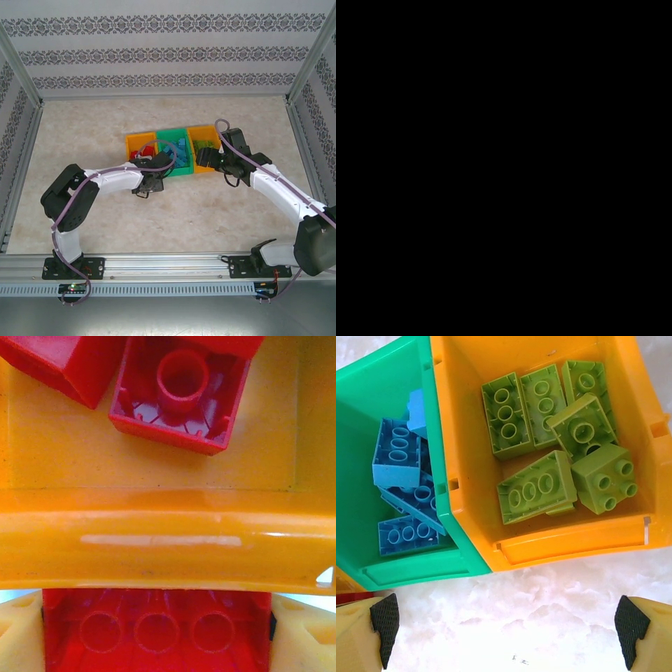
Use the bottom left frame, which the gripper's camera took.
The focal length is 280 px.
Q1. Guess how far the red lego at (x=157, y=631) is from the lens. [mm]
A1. That's 74mm.

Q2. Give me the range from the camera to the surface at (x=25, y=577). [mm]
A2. About 64mm from the camera.

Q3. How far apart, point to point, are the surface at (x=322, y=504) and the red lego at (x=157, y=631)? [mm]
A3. Straight line: 53mm.

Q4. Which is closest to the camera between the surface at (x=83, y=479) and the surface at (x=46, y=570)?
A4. The surface at (x=46, y=570).

